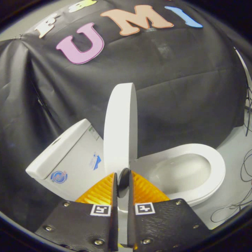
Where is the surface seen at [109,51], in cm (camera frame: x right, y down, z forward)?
(-9.4, -51.8, 55.4)

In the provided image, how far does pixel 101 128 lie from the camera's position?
2.676 ft

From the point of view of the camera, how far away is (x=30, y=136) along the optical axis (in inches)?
18.31

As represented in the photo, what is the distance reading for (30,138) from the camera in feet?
1.517

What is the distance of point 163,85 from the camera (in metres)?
0.610

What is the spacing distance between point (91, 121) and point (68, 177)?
1.895ft

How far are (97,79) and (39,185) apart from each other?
811 millimetres

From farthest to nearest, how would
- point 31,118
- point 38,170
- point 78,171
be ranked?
point 31,118, point 78,171, point 38,170

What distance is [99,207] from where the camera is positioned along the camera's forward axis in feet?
0.197

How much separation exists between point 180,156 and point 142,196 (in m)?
0.433

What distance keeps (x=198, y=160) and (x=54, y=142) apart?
586 mm

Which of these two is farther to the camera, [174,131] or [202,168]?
[174,131]

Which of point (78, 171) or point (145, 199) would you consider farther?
point (78, 171)

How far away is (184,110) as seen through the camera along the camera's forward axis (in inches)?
25.62

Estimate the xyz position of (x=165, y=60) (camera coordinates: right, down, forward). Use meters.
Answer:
(0.230, -0.437, 0.537)

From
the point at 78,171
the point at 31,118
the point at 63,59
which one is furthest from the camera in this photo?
the point at 63,59

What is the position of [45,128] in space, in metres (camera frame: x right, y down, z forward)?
(-0.489, 0.010, 0.577)

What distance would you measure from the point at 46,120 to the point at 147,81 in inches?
26.52

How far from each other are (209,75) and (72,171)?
2.899ft

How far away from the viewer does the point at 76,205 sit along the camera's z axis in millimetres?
58

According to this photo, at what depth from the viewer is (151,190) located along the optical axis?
90 mm

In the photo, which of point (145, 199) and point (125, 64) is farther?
point (125, 64)

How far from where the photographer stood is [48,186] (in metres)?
0.234
